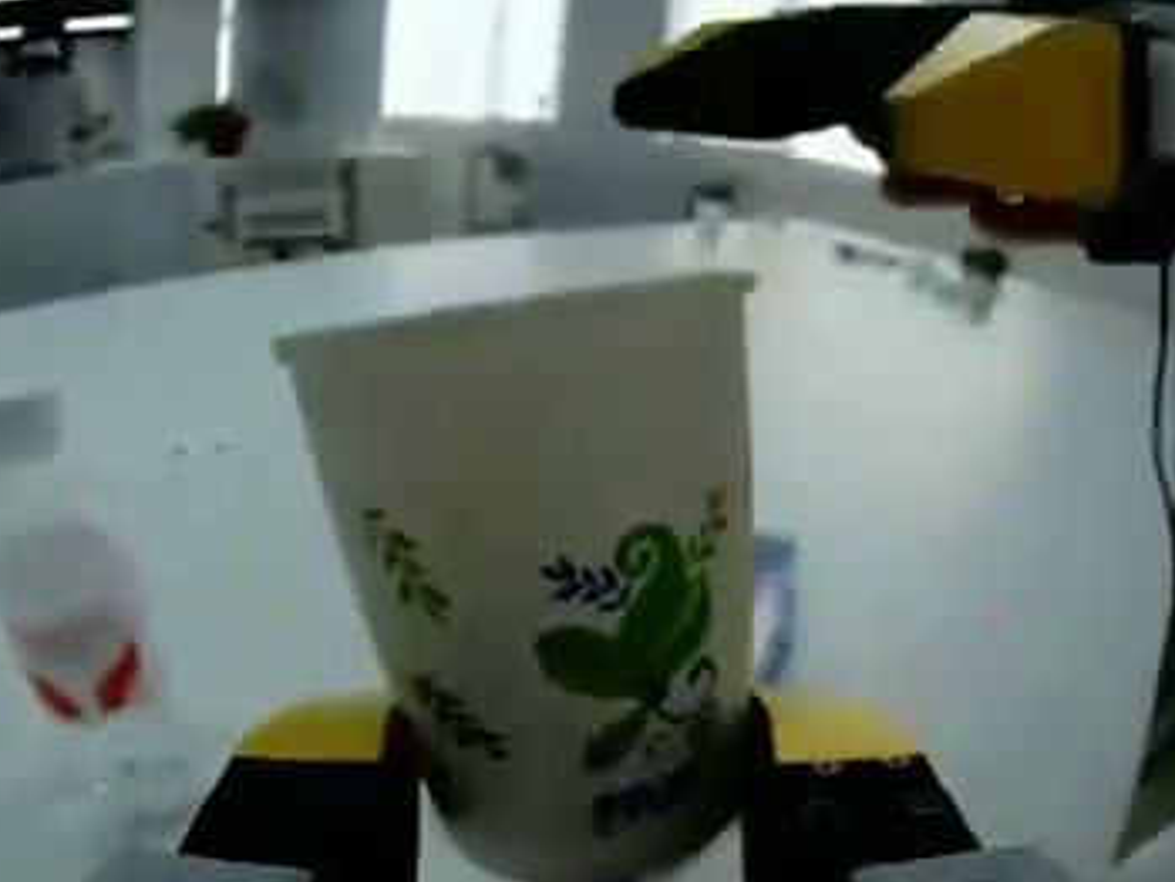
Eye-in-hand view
(1) In this frame rotated by 180 degrees, is the bottle located at (62, 584) to the right or left of the paper cup?
Solution: Right.
(2) Suppose the lens is sharp at the distance of the bottle located at (62, 584). Is the paper cup blurry from being behind the focus or in front of the focus?
Solution: In front of the focus.
(3) If the arm on the image's right takes whichever of the two is further right, which does it take, the paper cup or the bottle located at (62, 584)?
Solution: The paper cup.
(4) Suppose scene points in front of the lens get negative z values. Which object's z is the minimum of the two, the bottle located at (62, 584) or the paper cup?
Solution: The bottle.
